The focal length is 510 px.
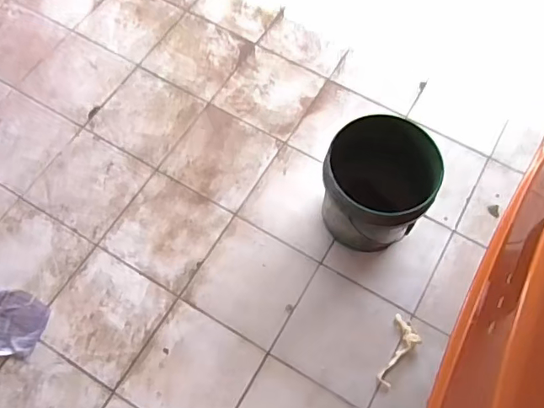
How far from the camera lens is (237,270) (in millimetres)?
1495

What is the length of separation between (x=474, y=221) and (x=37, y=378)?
4.332 feet

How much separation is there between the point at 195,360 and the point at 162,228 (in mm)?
405

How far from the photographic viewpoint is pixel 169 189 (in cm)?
160.7

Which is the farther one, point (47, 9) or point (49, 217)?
point (47, 9)

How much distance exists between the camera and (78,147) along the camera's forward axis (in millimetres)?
1654

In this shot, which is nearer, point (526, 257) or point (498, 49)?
point (526, 257)

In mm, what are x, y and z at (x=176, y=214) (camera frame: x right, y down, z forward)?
(-294, 32, 1569)

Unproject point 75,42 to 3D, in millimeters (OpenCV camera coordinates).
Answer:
(-700, -574, 1818)

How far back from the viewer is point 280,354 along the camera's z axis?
138.9cm

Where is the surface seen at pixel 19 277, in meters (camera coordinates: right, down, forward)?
(-0.723, 0.211, 1.465)

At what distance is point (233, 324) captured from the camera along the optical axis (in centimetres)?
142.5

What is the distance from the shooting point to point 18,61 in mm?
1774

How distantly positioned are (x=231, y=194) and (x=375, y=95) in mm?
602

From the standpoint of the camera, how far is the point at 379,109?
1.703 m

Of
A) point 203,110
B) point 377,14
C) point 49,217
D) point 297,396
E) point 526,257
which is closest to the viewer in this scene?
point 526,257

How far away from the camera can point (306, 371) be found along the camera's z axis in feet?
4.490

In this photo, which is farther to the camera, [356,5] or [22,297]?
[356,5]

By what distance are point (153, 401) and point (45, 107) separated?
40.00 inches

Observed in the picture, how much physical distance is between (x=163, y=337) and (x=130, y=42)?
104.5cm

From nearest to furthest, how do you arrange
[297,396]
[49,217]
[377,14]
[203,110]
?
1. [297,396]
2. [49,217]
3. [203,110]
4. [377,14]

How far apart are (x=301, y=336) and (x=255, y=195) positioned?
1.491 feet

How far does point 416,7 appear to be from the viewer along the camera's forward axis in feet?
6.575
